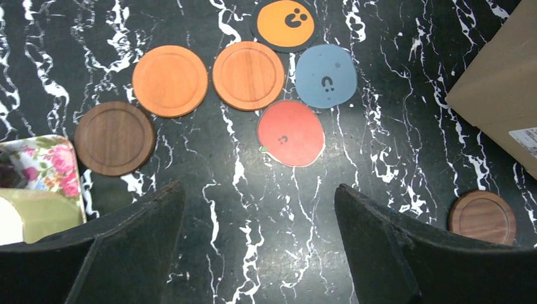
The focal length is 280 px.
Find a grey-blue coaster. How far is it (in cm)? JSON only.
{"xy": [327, 79], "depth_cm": 35.6}
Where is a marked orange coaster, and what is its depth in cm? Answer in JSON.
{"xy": [170, 78], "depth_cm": 33.2}
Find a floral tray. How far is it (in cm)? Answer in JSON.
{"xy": [42, 155], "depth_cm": 31.3}
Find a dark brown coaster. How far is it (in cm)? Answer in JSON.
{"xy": [482, 221], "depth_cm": 35.0}
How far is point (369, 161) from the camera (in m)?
0.351
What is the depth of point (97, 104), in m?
0.327
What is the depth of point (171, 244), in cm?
12.8
